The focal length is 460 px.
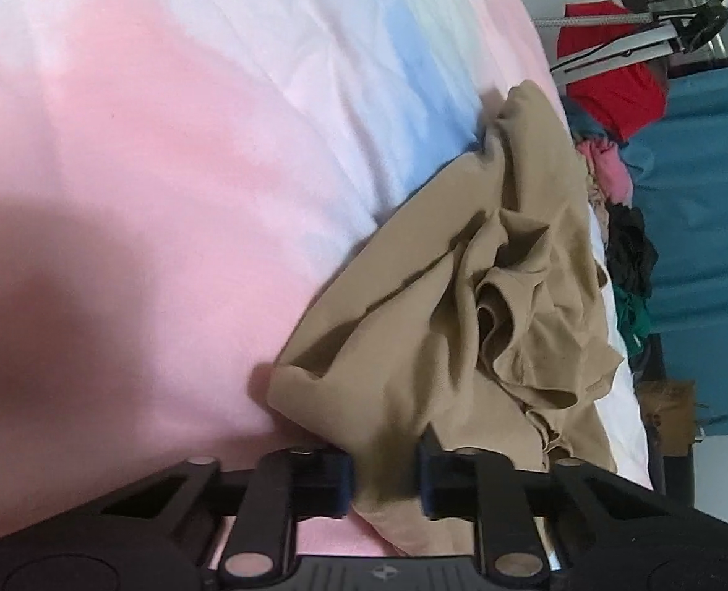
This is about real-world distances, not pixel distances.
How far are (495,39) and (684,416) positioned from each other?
1.805m

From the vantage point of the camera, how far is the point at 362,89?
0.199 m

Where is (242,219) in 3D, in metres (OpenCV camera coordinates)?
(-0.039, -0.024, 0.143)

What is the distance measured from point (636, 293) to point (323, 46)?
148.4cm

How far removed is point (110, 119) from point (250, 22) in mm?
75

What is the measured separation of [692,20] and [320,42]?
1.039 m

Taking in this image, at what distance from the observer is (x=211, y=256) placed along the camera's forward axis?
13.3cm

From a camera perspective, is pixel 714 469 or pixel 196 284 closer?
pixel 196 284

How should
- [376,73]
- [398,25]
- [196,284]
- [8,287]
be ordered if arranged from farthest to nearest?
1. [398,25]
2. [376,73]
3. [196,284]
4. [8,287]

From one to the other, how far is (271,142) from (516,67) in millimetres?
394

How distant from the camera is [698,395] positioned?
1.769 meters

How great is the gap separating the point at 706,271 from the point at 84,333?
2011 millimetres

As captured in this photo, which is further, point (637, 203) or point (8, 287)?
point (637, 203)

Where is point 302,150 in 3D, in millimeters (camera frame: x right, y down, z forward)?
(-23, -53, 164)

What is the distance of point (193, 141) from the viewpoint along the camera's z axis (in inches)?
5.23

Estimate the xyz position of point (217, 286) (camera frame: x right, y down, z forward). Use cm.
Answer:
(-4.3, -0.3, 13.3)

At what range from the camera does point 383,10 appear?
9.53 inches

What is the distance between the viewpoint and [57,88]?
10.4cm

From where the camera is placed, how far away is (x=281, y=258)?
0.500 ft

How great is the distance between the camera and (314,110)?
174mm

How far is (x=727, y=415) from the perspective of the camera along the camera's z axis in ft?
5.641

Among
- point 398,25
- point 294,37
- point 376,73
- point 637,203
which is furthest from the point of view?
point 637,203

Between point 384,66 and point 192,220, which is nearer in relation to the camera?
point 192,220
